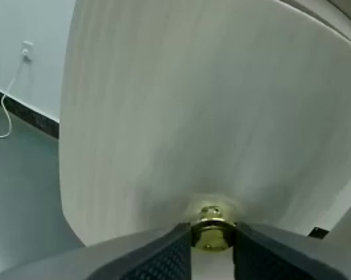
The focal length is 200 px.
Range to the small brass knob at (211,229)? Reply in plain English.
10.8 centimetres.
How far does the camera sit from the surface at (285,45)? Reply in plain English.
I'd say 8.5 centimetres.
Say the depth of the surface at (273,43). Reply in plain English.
8.6 centimetres, roughly.
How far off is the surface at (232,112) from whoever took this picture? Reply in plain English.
10.3 centimetres or so.
